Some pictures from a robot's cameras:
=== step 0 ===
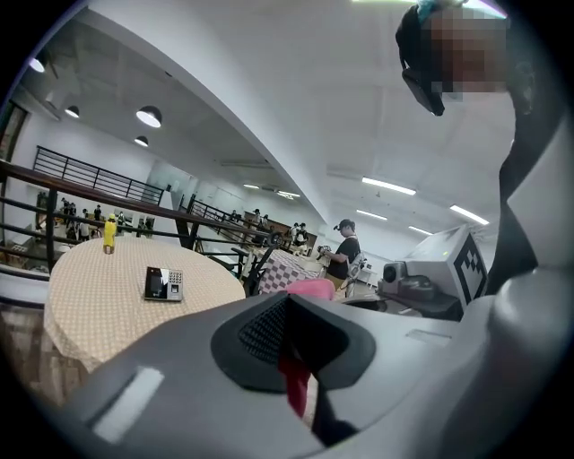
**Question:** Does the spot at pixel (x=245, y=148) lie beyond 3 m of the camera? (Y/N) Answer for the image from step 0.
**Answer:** Y

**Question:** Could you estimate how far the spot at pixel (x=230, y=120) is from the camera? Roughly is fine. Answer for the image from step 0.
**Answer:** 1.4 m

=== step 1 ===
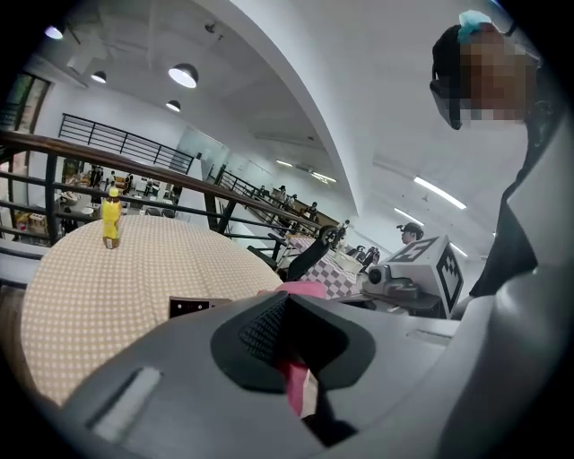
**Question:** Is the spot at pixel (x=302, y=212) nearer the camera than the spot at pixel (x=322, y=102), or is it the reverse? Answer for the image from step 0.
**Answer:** the spot at pixel (x=322, y=102)

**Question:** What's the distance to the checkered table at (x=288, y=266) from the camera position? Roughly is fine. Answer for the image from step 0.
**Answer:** 1.9 m

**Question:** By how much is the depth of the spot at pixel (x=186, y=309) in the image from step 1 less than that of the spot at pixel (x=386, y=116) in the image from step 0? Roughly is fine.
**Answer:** 1.6 m

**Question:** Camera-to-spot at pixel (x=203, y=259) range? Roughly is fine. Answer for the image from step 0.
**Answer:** 1.0 m

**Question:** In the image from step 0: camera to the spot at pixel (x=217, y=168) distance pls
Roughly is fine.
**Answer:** 7.3 m

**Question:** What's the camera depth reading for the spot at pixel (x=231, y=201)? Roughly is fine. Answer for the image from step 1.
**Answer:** 1.2 m

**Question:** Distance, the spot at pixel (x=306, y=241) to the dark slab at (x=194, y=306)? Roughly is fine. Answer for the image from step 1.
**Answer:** 1.9 m

